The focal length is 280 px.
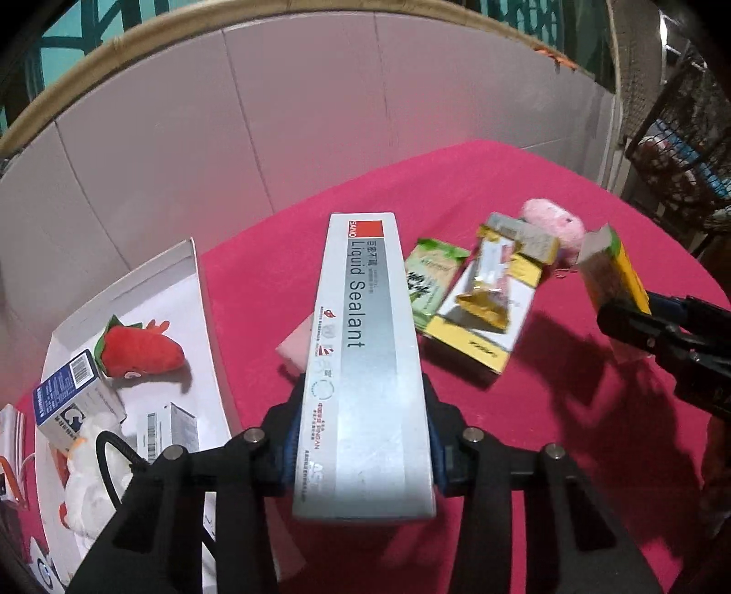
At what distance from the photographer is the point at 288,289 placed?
243 millimetres

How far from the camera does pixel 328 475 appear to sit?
0.244ft

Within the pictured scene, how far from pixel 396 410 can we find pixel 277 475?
4.4cm

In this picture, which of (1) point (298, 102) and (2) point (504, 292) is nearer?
(2) point (504, 292)

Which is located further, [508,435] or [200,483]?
[508,435]

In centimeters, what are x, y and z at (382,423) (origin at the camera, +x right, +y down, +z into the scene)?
(0.6, 3.8, 8.7)

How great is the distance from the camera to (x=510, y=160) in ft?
1.269

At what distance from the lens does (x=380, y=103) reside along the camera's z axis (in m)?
0.314

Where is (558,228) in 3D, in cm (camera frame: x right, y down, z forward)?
(17.9, -7.3, 20.5)

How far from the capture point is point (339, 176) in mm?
356

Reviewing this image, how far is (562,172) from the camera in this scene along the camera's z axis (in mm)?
357

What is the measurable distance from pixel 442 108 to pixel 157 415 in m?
0.535

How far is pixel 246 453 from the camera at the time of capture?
6.8 centimetres

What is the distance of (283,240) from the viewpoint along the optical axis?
0.959 ft

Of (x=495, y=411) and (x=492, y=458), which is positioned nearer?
(x=492, y=458)

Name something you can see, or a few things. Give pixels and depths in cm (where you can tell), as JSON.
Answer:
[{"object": "open white box", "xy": [201, 320]}, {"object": "flat yellow box", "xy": [475, 338], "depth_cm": 16.5}, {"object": "blue carton", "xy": [68, 402]}, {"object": "strawberry plush", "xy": [137, 350], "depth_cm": 16.7}, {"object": "green pack", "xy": [429, 279], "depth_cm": 21.7}, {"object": "gold snack bag", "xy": [489, 293], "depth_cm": 15.8}]

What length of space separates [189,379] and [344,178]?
12.42 inches

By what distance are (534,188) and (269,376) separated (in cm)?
40.1
